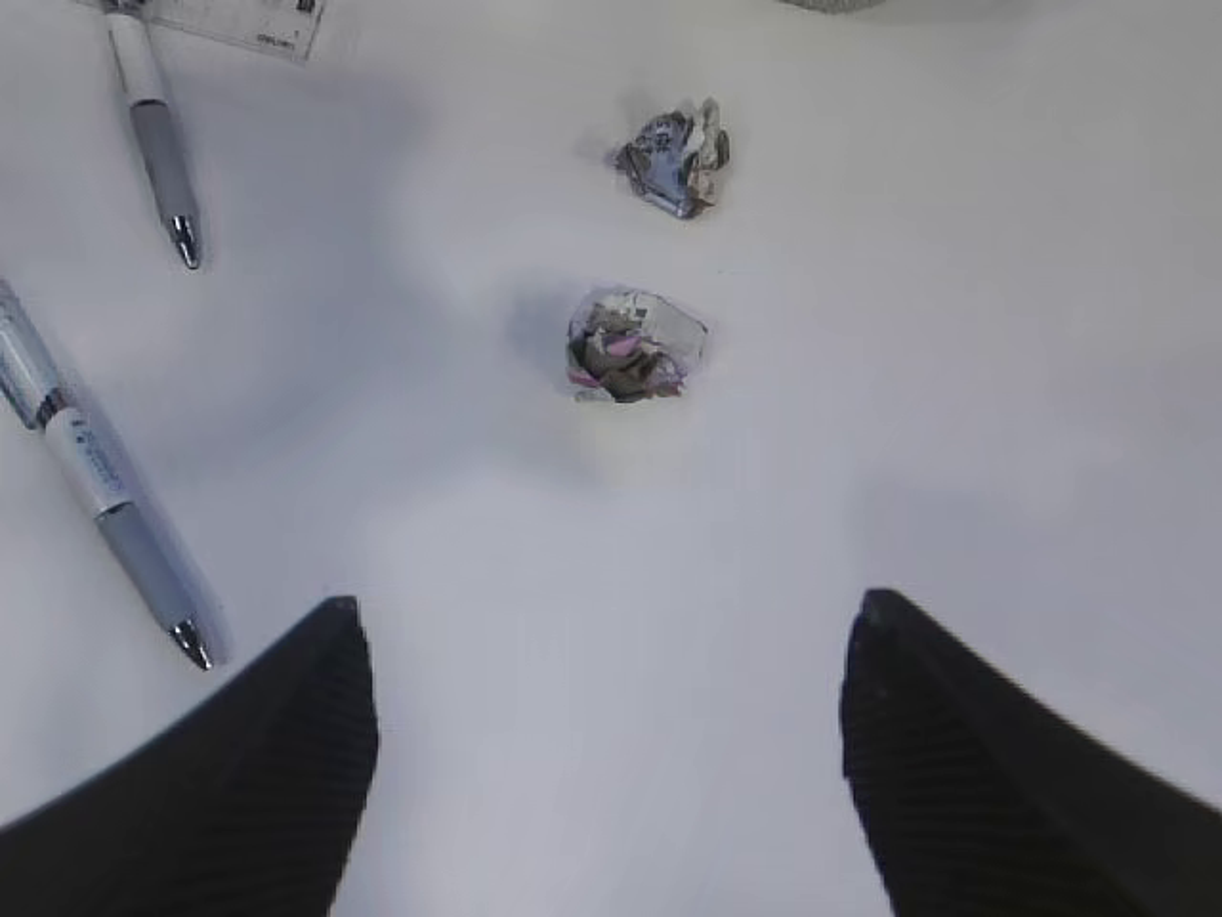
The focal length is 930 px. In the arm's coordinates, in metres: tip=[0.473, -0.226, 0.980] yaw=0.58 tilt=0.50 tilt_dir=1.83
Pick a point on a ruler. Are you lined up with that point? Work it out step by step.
Ruler: pixel (270, 33)
Going straight down, the gripper lands at: (492, 526)
Offset right in the image ~ -0.075 m
Offset up in the image ~ 0.169 m
Image right, in the arm's axes = (cos(yaw), sin(yaw)) = (cos(0.58), sin(0.58)) = (0.836, 0.548)
Image up, in the arm's axes = (-sin(yaw), cos(yaw)) = (-0.548, 0.836)
Move = offset right * image right + offset up * image up = -0.075 * (0.836, 0.548) + 0.169 * (-0.548, 0.836) = (-0.155, 0.100) m
Goal = tip + move = (0.473, -0.226) + (-0.155, 0.100) = (0.318, -0.126) m
Distance to move = sqrt((-0.155)**2 + 0.100**2) = 0.184 m
Lined up (within 0.02 m)? 0.184 >= 0.02, so no
